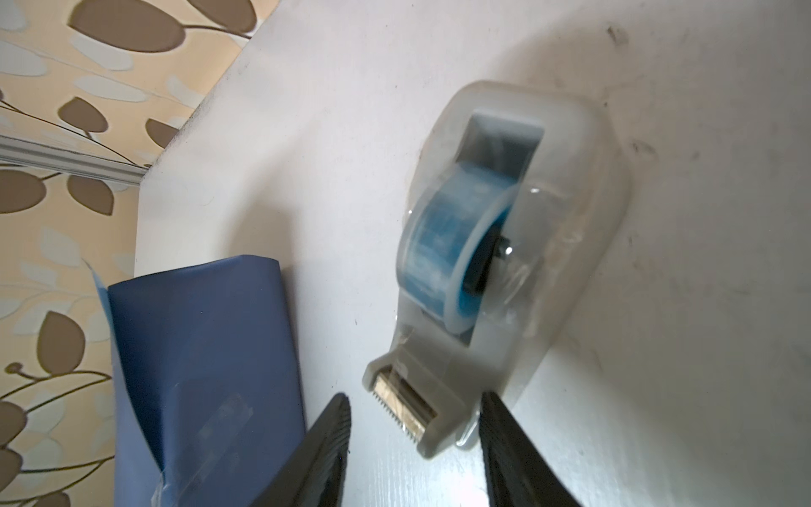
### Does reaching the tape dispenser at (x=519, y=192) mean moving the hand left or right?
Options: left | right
right

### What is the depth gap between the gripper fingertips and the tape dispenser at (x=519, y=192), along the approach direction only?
0.9 centimeters.

